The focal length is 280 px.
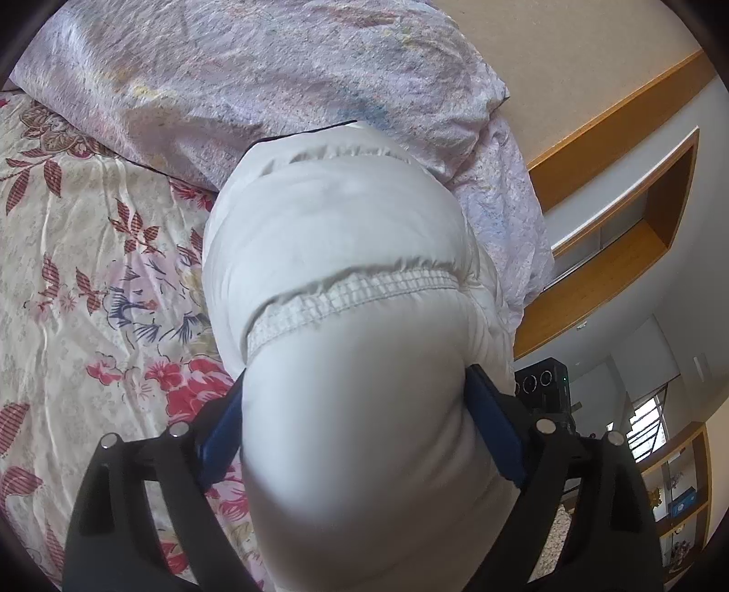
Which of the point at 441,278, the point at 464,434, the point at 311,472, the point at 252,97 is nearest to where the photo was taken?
the point at 311,472

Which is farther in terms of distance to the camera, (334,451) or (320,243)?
(320,243)

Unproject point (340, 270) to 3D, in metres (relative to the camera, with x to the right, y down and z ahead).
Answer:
(-0.008, -0.009, 0.097)

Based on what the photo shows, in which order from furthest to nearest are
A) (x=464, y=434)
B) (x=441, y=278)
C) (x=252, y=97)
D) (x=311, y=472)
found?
(x=252, y=97) → (x=441, y=278) → (x=464, y=434) → (x=311, y=472)

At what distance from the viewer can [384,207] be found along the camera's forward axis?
4.59 inches

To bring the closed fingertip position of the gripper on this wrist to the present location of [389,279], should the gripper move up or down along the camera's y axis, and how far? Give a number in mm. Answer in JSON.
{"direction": "up", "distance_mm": 41}

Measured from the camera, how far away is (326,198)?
0.362 ft

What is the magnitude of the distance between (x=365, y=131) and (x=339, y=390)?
0.457 ft

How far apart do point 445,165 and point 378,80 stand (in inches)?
5.32

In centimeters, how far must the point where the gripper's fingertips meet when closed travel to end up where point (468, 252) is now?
8.8

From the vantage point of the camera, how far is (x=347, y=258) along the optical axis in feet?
0.325

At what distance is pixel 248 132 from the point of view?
17.1cm

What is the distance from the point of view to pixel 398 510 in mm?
76

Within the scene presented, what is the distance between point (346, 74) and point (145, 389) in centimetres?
27.5

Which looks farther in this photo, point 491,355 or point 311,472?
point 491,355

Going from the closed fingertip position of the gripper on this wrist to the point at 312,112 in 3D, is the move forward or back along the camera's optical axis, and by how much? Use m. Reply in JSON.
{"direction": "forward", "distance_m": 0.068}

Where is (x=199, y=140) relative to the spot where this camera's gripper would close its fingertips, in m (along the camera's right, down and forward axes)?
(-0.124, -0.153, 0.031)

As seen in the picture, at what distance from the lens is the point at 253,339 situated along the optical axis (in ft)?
0.306

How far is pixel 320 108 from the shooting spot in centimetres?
20.0

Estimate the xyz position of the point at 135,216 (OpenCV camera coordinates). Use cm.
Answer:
(-15.6, -5.5, 13.8)

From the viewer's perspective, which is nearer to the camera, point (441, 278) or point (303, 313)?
point (303, 313)

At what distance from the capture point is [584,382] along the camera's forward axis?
342.7cm

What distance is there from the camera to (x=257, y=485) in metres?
0.076

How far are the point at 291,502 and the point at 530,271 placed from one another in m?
0.552

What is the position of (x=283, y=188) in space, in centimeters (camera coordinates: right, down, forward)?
(-3.5, -4.7, 11.2)

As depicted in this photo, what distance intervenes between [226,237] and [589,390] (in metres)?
5.322

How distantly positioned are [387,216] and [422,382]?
0.225 feet
